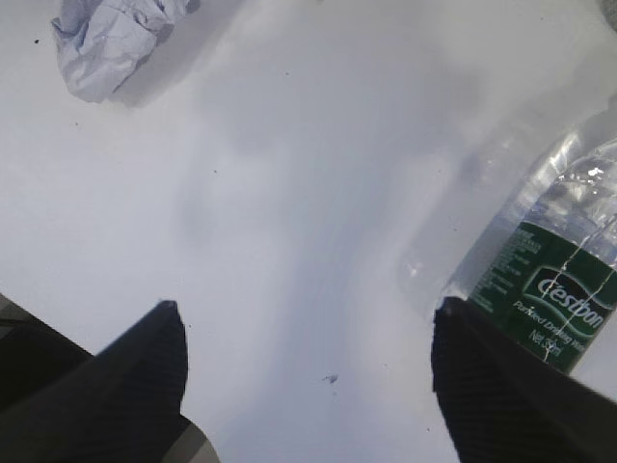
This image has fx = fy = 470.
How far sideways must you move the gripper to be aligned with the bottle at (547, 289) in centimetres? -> right by 11.6 cm
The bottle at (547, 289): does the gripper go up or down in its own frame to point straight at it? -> down
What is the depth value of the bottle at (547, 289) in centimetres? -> 22.7 cm
